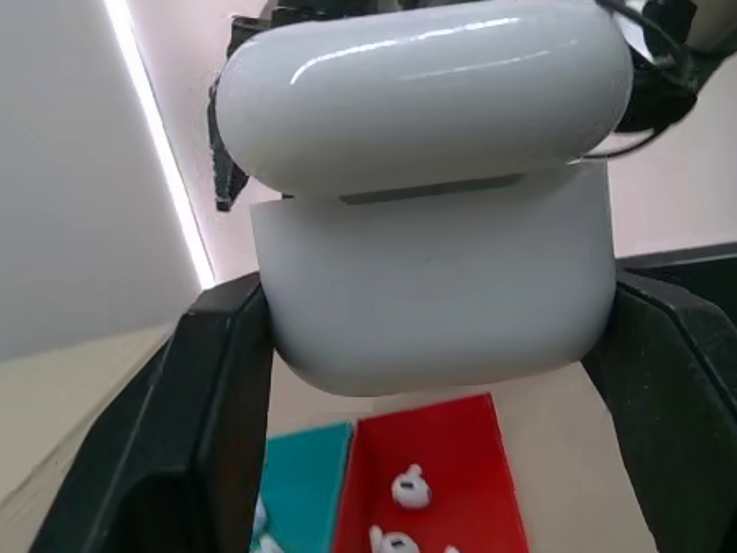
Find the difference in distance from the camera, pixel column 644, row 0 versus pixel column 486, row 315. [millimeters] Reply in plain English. 264 mm farther.
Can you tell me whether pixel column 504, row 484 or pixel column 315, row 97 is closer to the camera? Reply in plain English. The closer one is pixel column 315, row 97.
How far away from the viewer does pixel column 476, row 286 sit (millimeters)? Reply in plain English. The camera is 86 mm from pixel column 476, row 286.
